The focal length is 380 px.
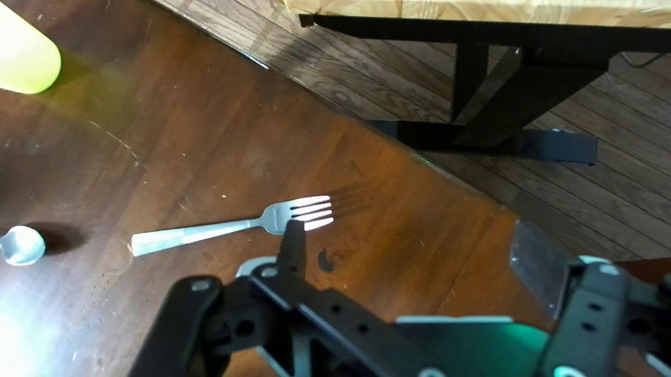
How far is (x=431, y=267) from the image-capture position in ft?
1.033

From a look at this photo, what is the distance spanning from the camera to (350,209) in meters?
0.330

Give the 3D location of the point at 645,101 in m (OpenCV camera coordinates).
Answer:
(0.842, -0.248, 1.057)

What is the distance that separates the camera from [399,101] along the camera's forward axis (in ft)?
3.733

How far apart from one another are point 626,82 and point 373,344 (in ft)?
4.287

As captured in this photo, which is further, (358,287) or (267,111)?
(267,111)

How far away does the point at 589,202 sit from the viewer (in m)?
1.052

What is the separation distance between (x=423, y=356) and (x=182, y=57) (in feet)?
1.223

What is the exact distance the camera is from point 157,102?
0.366 m

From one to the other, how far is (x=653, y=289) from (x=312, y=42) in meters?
1.188

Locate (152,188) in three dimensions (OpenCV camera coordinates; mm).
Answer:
(-173, -4, 358)

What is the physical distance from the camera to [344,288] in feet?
1.056

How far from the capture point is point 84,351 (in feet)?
1.143

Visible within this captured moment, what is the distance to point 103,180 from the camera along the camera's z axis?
366 millimetres

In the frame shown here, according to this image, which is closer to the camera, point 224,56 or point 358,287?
point 358,287

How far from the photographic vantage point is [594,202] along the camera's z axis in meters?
1.050

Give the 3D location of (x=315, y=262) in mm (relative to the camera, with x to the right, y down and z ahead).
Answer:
(-19, 60, 328)

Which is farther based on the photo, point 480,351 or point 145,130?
point 145,130

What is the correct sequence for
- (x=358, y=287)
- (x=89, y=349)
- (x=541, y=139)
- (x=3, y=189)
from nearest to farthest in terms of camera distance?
1. (x=358, y=287)
2. (x=89, y=349)
3. (x=3, y=189)
4. (x=541, y=139)

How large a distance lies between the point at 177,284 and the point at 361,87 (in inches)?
43.47

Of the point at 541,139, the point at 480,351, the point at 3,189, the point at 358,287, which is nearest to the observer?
the point at 480,351

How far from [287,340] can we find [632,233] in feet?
4.035

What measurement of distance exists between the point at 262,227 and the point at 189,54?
0.181 metres
